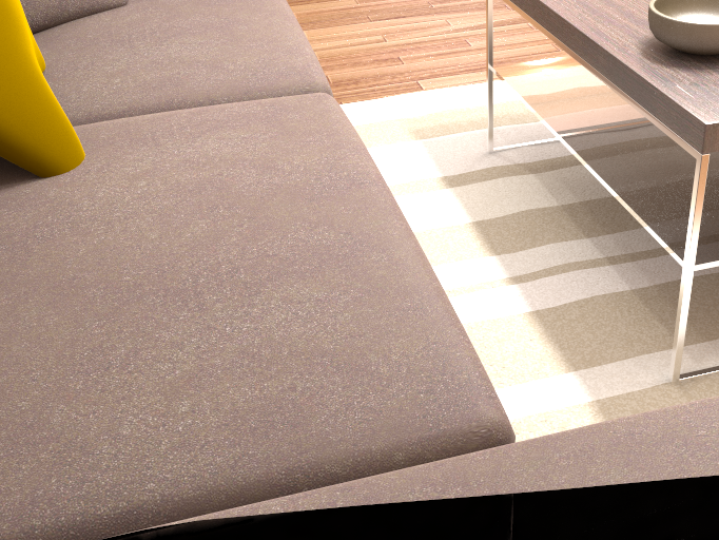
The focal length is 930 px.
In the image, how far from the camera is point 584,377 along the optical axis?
1830 millimetres

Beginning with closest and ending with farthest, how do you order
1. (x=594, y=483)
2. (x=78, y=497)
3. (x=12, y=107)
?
(x=594, y=483), (x=78, y=497), (x=12, y=107)

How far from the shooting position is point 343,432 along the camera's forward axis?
962 mm

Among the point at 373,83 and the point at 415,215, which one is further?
the point at 373,83

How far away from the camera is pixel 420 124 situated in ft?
9.55

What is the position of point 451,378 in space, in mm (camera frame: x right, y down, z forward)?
(101, 118, 1021)

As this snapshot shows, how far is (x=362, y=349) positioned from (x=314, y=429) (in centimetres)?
13

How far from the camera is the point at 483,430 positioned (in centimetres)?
96

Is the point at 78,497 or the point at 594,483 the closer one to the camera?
the point at 594,483

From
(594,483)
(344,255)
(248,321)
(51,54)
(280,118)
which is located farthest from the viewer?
(51,54)

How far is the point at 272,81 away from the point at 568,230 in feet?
2.94

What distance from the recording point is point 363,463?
37.0 inches

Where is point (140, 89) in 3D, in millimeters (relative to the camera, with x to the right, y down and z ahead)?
(-413, -343, 1801)

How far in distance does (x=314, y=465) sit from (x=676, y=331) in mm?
1027

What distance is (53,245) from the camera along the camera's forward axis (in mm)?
1277

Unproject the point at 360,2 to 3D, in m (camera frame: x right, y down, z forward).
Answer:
(0.00, -1.15, 4.04)

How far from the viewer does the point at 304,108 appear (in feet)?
5.52

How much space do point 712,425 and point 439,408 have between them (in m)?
0.28

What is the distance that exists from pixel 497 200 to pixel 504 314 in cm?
51

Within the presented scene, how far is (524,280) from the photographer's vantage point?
7.02 feet

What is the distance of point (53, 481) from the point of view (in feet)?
3.08

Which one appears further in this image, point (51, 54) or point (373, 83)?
point (373, 83)

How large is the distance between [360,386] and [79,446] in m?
0.29
